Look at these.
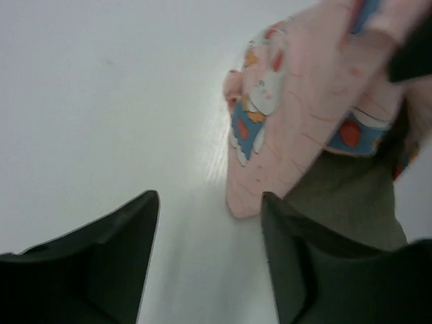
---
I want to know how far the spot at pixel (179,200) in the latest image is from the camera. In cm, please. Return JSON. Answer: {"value_cm": 35.2}
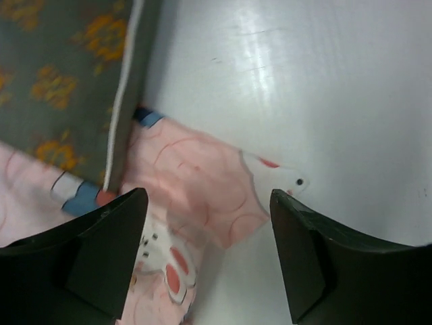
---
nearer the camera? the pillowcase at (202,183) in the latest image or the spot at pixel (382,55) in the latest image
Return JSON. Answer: {"value": "spot at pixel (382,55) in the latest image"}
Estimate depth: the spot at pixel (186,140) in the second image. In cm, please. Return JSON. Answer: {"value_cm": 18.3}
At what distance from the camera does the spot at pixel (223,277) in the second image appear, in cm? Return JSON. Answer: {"value_cm": 20.4}
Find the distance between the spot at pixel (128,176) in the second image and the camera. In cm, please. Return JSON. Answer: {"value_cm": 19.3}
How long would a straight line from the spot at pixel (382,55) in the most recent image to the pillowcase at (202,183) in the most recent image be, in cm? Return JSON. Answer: {"value_cm": 13.5}
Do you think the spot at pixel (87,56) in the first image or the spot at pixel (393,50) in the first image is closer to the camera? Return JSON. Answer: {"value": "spot at pixel (393,50) in the first image"}
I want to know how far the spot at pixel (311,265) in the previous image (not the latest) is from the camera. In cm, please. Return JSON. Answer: {"value_cm": 6.8}
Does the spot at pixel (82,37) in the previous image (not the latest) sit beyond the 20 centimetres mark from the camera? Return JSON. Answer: {"value": true}
